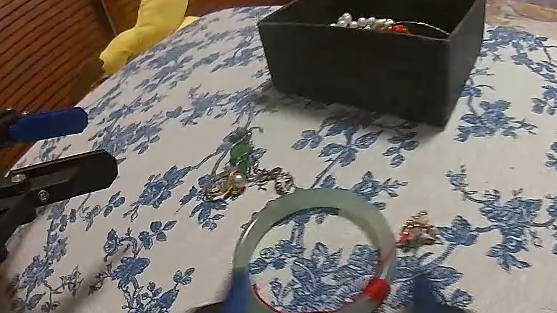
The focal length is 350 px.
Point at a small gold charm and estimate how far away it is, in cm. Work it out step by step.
Location: (418, 231)
Endpoints: (399, 233), (434, 226)
Span in pixels = √((434 − 399)² + (233 − 226)²) = 36 px
Actual span ≈ 1.6 cm
Depth = focal length × actual span / span in pixels = 350 × 1.6 / 36 = 15.6 cm
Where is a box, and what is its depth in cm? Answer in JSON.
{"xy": [412, 77], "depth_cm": 18.2}
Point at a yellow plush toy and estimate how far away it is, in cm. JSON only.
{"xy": [160, 16], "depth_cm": 56.1}
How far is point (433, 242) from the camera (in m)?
0.15
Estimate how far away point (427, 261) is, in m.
0.14
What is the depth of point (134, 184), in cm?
20.7
